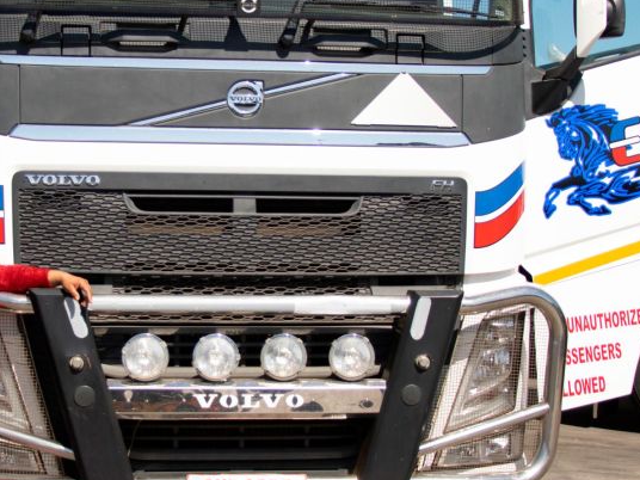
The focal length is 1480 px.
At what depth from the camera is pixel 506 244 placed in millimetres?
5924

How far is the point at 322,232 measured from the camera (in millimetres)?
5695

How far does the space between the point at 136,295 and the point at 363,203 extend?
96 cm

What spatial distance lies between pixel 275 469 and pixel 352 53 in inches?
64.5

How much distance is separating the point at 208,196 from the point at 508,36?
140 cm

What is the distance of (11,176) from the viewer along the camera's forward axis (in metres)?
5.45

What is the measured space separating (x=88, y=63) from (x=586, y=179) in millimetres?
2240

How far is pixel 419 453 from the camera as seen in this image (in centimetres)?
558

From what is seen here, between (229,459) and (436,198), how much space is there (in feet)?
4.20

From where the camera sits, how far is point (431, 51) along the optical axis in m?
5.86

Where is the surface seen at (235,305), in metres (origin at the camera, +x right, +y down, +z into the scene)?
(-0.31, 0.24, 5.39)

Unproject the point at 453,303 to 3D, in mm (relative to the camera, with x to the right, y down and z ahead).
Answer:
(493, 238, 5537)

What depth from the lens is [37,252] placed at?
5.48 metres

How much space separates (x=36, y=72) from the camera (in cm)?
552

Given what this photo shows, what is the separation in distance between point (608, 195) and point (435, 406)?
4.56 ft

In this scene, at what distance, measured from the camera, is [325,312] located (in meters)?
5.45

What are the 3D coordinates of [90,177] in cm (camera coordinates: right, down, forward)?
(-86, -24, 548)

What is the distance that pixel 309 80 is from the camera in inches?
225

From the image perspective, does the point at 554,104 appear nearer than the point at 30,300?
No
